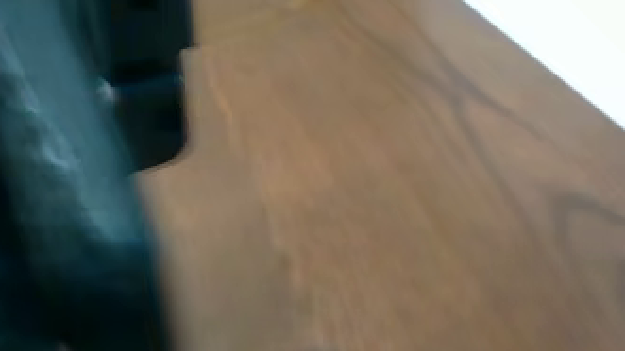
[INFO] viewer distance to the spot at pixel (x=573, y=99): 663 millimeters
[INFO] closer: the spot at pixel (x=280, y=140) or the spot at pixel (x=452, y=227): the spot at pixel (x=452, y=227)
[INFO] lens-to-spot at pixel (x=163, y=4) distance: 123 millimeters
[INFO] the spot at pixel (x=391, y=236) distance from viewpoint: 583 millimeters
[INFO] the spot at pixel (x=525, y=89) depth from viewpoint: 690 millimeters
[INFO] the spot at pixel (x=236, y=136) depth: 747 millimeters
